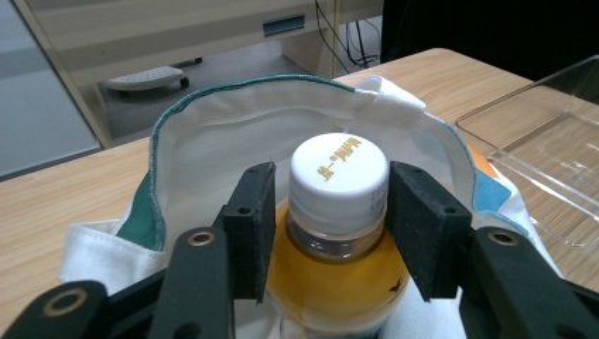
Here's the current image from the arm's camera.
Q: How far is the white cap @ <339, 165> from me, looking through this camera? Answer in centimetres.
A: 8.1cm.
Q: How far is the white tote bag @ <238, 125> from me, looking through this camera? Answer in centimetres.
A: 15.6cm.
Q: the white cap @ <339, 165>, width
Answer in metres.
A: Around 0.025m, I'd say.
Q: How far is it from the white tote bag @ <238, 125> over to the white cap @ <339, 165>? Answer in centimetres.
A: Roughly 8.9cm in a straight line.
